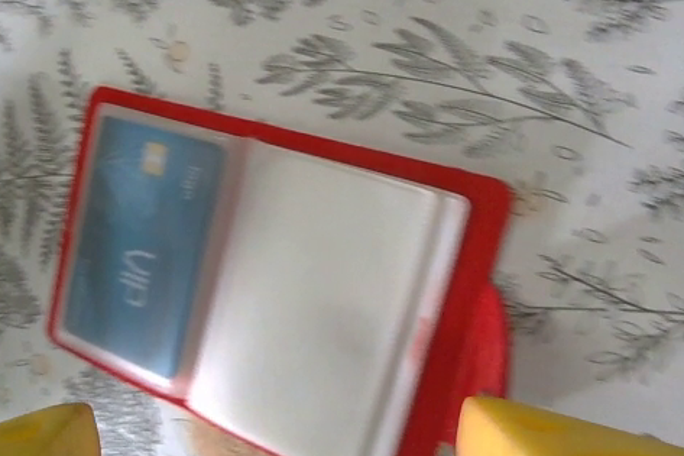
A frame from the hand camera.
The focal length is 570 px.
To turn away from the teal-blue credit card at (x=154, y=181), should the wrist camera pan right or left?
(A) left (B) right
B
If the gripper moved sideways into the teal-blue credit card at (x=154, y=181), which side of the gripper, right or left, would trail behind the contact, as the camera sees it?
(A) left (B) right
B
